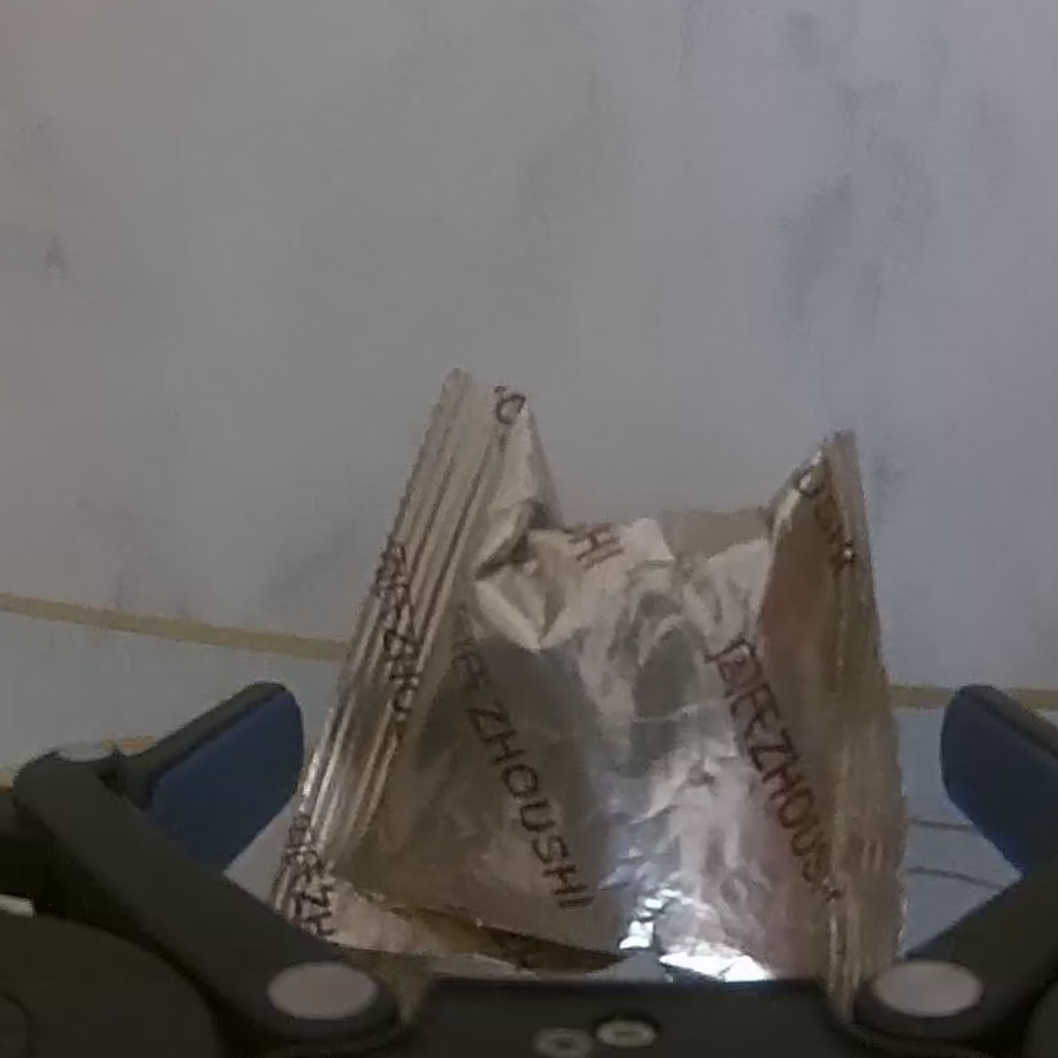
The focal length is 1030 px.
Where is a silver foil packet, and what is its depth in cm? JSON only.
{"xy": [593, 738], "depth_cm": 13.1}
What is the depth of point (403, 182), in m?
0.228
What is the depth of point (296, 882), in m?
0.159
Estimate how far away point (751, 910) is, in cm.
13.1
